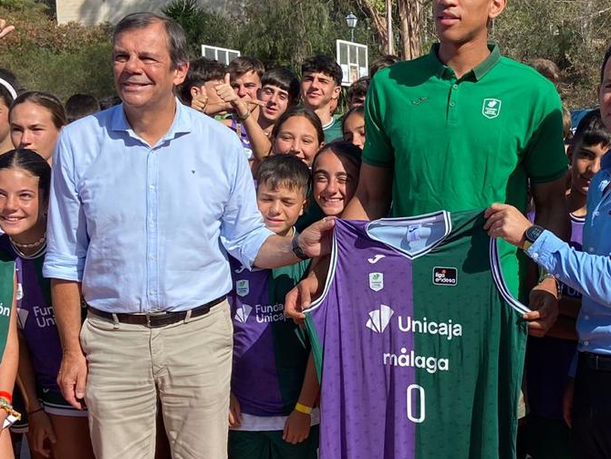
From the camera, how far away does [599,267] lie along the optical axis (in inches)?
126

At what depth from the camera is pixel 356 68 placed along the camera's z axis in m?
31.7

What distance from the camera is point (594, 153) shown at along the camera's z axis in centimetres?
461

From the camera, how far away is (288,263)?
4.00 m

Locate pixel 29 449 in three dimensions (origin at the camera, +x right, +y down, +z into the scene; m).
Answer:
(-1.39, 1.12, 5.31)

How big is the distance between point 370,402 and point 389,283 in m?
0.49

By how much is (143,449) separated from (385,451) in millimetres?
945

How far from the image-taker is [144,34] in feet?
12.8

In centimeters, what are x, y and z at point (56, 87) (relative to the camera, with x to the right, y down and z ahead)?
(-898, -516, 3878)

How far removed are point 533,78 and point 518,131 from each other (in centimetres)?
22

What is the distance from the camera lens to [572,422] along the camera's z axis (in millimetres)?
3549

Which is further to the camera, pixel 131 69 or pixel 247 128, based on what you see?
pixel 247 128

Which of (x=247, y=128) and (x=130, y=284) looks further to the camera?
(x=247, y=128)

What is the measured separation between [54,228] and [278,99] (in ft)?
10.4

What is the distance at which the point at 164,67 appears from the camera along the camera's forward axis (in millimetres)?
3937

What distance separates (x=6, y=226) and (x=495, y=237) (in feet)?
6.90

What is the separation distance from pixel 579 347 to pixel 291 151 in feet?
7.47

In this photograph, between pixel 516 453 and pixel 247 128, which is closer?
pixel 516 453

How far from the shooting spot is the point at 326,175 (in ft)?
14.6

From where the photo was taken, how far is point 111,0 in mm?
47056

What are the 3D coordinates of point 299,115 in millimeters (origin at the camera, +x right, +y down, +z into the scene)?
(-23, -594, 5415)
